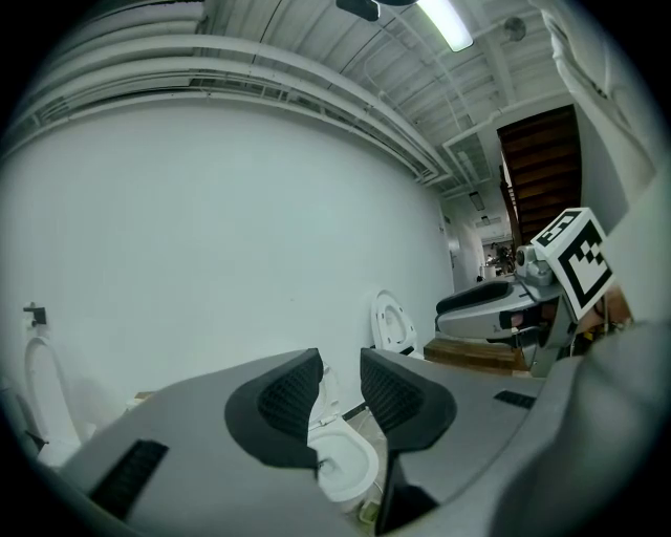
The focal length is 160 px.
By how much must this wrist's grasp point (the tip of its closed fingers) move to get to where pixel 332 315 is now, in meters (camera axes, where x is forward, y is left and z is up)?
(0.939, 0.046, -0.256)

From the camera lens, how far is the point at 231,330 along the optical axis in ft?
2.28

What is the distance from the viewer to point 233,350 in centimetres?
68.4

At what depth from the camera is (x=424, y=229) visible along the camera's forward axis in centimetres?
200.6

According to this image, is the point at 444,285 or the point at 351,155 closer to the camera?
the point at 351,155

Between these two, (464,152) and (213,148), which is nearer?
(213,148)

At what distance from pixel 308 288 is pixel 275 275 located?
224mm

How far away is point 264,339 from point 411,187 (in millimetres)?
2452

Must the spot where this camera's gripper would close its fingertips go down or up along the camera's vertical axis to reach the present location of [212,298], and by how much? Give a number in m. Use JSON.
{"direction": "down", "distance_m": 0.091}

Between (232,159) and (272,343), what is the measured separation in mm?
1148

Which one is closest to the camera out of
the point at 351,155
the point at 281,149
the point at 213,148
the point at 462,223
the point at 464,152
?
the point at 213,148

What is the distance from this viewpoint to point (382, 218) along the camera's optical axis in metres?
1.49

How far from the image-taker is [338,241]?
115.1cm

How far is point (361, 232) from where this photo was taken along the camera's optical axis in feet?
4.26

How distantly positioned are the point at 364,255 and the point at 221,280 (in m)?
1.01

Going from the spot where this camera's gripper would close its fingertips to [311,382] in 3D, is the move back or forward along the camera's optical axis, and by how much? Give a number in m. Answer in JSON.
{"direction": "back", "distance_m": 0.021}

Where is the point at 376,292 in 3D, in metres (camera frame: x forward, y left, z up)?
(1.316, -0.326, -0.191)

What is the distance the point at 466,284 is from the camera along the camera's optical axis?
2.99 m

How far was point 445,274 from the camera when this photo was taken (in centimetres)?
225.3

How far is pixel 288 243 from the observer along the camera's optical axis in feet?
3.09

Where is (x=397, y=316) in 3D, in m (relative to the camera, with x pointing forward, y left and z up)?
(1.220, -0.483, -0.380)

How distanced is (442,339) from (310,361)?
236.5 centimetres

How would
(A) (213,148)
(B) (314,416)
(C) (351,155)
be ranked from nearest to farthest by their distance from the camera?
(B) (314,416), (A) (213,148), (C) (351,155)

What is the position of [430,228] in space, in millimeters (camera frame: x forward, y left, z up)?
(2143, -1374, 623)

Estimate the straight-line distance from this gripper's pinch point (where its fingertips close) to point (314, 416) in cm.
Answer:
86.2

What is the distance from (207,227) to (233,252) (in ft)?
0.66
